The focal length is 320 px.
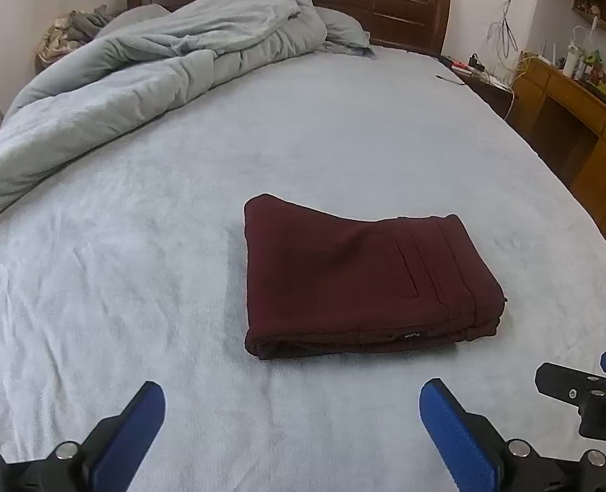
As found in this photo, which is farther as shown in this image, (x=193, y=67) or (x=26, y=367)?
(x=193, y=67)

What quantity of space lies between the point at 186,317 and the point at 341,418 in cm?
22.1

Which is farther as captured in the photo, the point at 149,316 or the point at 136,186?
the point at 136,186

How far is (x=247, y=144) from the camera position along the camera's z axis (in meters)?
0.687

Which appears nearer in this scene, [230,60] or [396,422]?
[396,422]

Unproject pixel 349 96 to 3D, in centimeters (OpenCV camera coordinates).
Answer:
(14.5, -47.1, 91.7)

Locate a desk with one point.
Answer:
(604, 130)

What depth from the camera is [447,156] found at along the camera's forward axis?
0.718m

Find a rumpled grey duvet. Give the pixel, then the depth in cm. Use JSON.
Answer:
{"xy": [126, 83], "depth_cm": 71.0}

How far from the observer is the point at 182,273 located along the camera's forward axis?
0.422 metres

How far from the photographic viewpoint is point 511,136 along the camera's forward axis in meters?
0.890

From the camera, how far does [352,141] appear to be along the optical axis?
2.341 feet

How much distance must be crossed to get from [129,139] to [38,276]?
44.3cm

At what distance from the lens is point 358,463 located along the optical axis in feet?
0.880

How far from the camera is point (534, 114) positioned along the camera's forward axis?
154.1 cm

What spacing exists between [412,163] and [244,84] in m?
0.618

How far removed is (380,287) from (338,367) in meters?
0.100

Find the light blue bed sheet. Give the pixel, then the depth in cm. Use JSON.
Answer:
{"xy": [137, 260], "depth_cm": 43.2}

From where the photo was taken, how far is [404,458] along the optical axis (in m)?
0.273

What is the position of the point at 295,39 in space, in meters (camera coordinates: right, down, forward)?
(-0.023, -0.829, 1.085)
